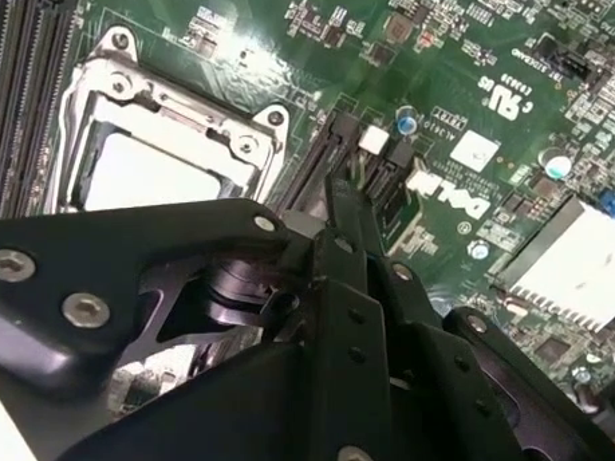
Given point (x=35, y=94) and point (x=197, y=446), return the one farther from the camera.

I'd go with point (x=35, y=94).

How do point (x=308, y=389) and point (x=111, y=22) compare, which is closer to the camera?

Closer: point (x=308, y=389)

Estimate how far point (x=39, y=346) lies from point (x=35, y=94) in the physical scene.

Close to 14.5 cm.

please estimate depth for point (x=39, y=346)

Roughly 6.5 cm.

I want to know how far point (x=316, y=444) is from the camera.

Approximately 6.4 cm.

depth of point (x=462, y=248)

Close to 20.8 cm.

